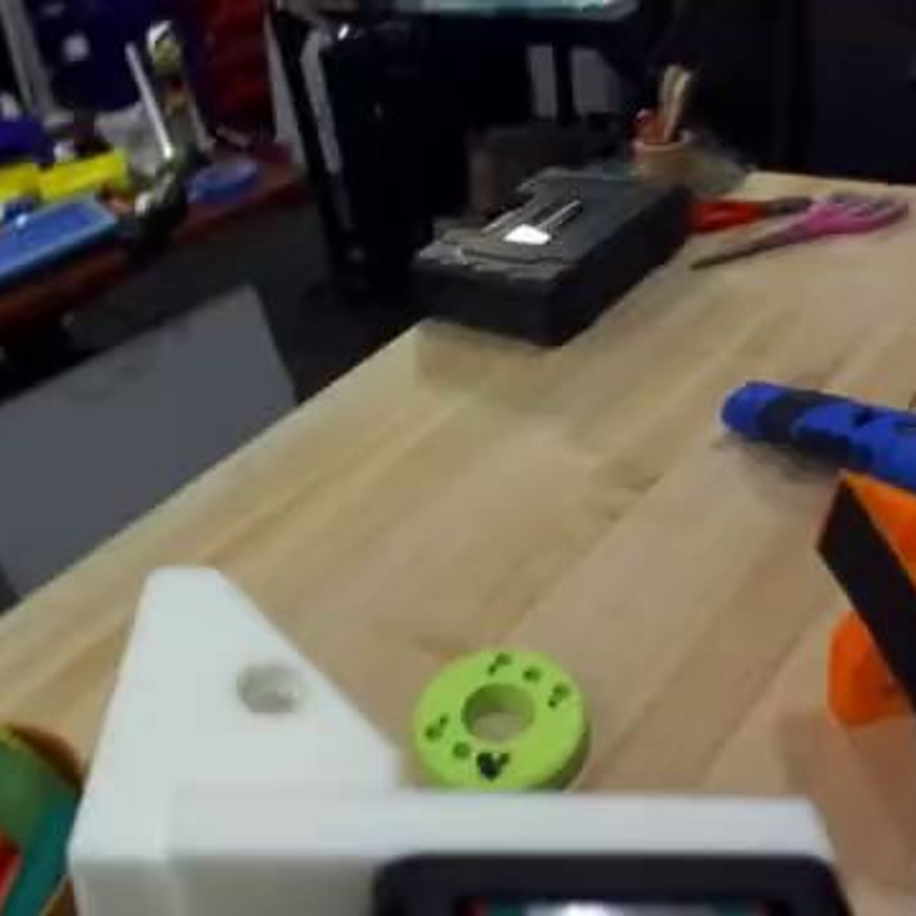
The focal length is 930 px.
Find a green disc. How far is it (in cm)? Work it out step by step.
Location: (497, 721)
Endpoints: (413, 720), (586, 720)
Span in pixels = 586 - 413 = 173 px
Actual span: about 8.8 cm
Distance from the camera = focal length * actual span / span in pixels = 930 * 8.8 / 173 = 47.3 cm
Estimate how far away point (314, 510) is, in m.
0.683
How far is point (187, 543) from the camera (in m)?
0.685
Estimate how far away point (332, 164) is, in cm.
294.8
